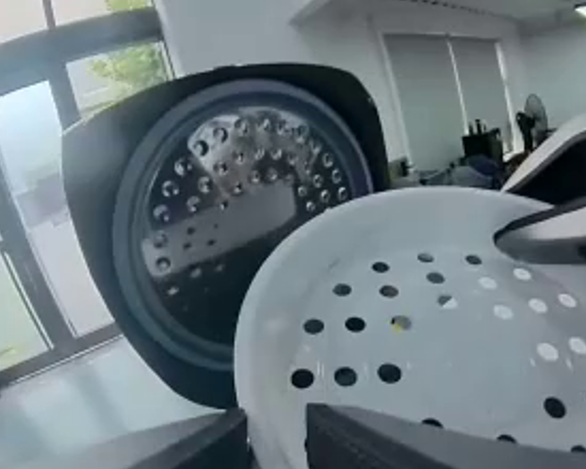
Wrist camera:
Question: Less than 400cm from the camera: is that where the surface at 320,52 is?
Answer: Yes

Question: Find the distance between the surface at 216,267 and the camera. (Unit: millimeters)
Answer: Estimated at 229mm.

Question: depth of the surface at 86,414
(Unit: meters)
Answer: 1.682m.

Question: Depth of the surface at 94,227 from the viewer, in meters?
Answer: Roughly 0.171m.

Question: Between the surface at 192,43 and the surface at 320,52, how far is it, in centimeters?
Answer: That's roughly 129.1cm.

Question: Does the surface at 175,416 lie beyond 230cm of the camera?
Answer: No

